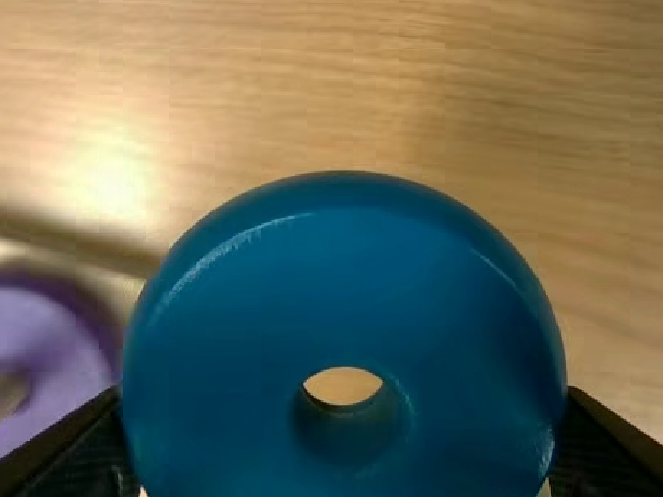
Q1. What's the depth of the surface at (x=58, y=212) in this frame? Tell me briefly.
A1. About 8.5 inches.

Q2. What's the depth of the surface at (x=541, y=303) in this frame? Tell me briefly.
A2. About 3.1 inches.

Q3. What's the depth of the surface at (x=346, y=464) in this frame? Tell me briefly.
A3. About 3.2 inches.

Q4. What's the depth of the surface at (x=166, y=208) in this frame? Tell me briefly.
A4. About 8.5 inches.

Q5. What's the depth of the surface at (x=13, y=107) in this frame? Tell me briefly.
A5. About 8.1 inches.

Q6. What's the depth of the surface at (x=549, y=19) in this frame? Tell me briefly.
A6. About 7.6 inches.

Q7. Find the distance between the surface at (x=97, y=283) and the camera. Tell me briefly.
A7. Around 8.0 inches.

